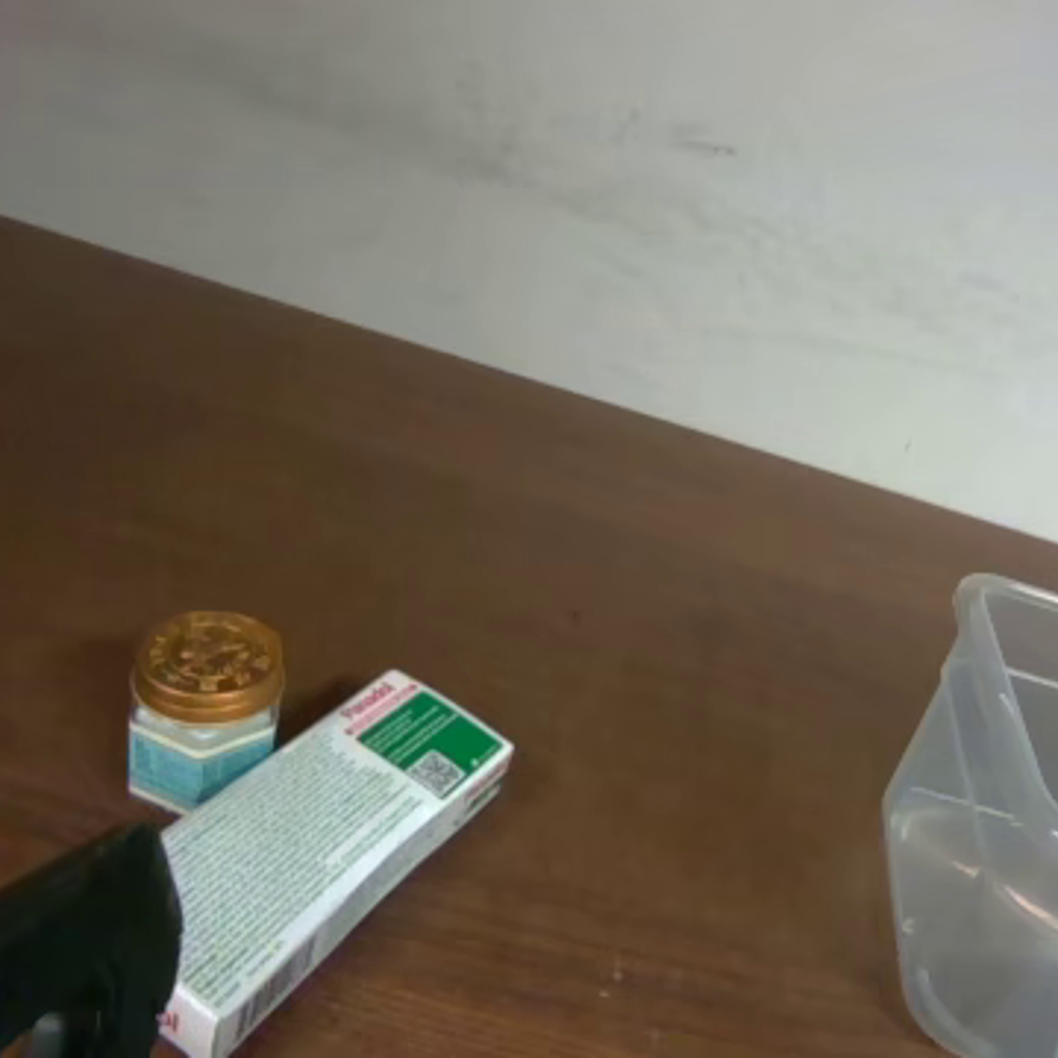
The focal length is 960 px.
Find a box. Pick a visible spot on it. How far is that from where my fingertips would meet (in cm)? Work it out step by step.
Where the fingertips would meet: pixel (637, 869), depth ~ 9.5 cm
Box: pixel (295, 850), depth ~ 24.8 cm
Forward = object depth - fingertip depth = 24.8 - 9.5 = 15.3 cm
Right of the fingertips ~ -9.1 cm
Down from the fingertips ~ 5.0 cm
Total distance = sqrt(forward**2 + right**2 + down**2) = sqrt(15.3**2 + (-9.1)**2 + 5.0**2) = 18.5 cm
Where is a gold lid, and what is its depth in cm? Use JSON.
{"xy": [210, 662], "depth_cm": 26.6}
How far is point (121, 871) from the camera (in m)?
0.09
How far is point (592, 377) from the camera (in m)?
0.64
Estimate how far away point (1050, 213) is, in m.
0.56
